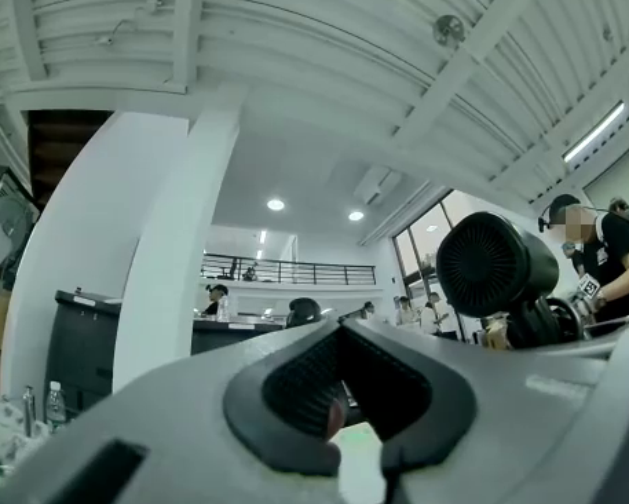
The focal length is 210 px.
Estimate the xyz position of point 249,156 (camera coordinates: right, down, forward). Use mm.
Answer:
(-1682, -2386, 4835)

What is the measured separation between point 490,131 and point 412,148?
1049 millimetres

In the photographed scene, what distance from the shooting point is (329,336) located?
0.10 m

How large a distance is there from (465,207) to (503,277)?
20.464ft

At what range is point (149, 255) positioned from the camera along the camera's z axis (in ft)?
2.27

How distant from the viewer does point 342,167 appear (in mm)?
5260

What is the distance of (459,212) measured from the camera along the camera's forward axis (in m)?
4.98

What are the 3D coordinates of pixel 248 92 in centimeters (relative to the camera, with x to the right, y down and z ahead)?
(-53.9, -120.6, 130.0)

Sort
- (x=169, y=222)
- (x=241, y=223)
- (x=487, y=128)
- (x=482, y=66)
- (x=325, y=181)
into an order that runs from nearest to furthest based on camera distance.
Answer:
(x=169, y=222), (x=482, y=66), (x=487, y=128), (x=325, y=181), (x=241, y=223)

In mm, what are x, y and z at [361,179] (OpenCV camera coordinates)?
(1344, -2077, 5637)

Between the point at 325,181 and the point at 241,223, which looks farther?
the point at 241,223

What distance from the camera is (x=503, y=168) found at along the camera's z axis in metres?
2.12

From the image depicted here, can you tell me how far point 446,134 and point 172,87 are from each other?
99.64 inches

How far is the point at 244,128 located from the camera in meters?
1.44

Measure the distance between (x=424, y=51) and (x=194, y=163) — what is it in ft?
5.87

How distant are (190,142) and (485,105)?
2.52 meters

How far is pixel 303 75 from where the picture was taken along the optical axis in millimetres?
1266

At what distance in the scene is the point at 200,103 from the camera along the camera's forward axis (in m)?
1.20

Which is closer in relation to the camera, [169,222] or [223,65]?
[169,222]

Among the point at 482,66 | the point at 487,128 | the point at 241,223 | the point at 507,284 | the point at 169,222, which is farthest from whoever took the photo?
the point at 241,223

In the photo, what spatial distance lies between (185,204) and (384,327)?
0.96 m

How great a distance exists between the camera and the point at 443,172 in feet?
6.31

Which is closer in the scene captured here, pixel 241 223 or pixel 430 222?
pixel 430 222
